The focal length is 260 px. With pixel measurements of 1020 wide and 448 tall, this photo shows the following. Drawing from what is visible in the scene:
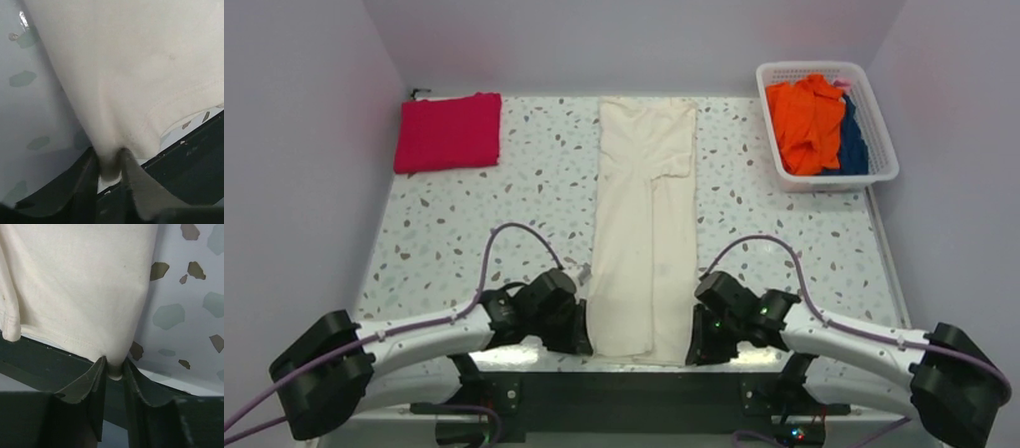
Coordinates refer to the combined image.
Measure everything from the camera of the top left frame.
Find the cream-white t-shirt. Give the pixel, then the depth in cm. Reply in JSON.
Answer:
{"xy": [159, 36], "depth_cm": 13.5}

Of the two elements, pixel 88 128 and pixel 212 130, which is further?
pixel 212 130

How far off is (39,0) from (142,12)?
0.051 metres

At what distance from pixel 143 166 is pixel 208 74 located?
7.6 cm

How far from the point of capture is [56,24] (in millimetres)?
105

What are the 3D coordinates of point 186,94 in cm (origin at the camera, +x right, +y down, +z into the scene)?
(4.8, -1.2, 16.1)

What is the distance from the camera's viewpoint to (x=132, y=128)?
0.480 feet

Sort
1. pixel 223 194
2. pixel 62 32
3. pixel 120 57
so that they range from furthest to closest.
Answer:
pixel 223 194
pixel 120 57
pixel 62 32

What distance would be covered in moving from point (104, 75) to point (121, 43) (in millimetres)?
18

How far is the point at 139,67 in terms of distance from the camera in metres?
0.137

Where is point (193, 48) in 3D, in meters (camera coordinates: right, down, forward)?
(0.048, -0.038, 0.148)

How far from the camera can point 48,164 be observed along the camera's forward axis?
0.464 ft

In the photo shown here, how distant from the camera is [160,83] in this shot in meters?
0.149

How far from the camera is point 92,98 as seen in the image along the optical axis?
126mm

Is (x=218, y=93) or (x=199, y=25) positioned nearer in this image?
(x=199, y=25)

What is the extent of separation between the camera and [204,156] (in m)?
0.213

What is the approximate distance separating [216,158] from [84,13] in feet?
0.576

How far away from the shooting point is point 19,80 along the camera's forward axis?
0.113m
